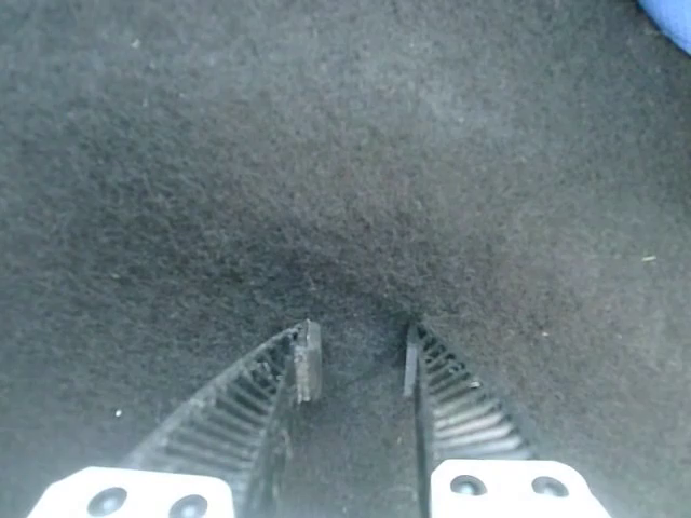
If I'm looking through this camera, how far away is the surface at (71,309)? Roughly 122 mm
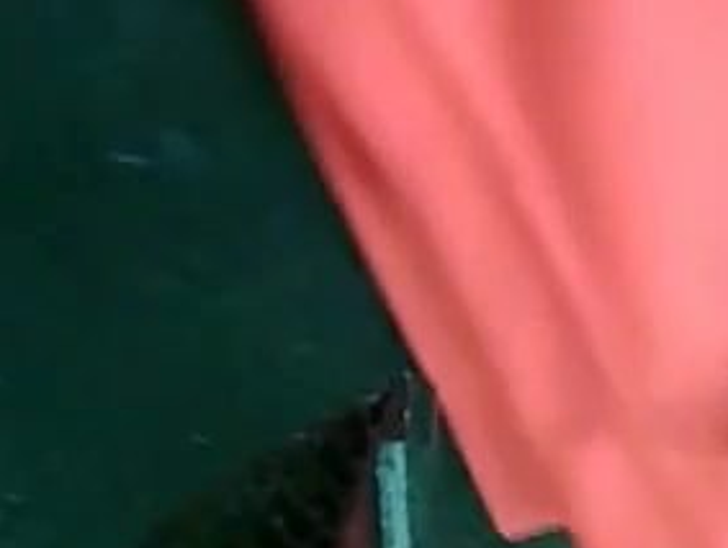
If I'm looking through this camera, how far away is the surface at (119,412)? Roughly 173 mm
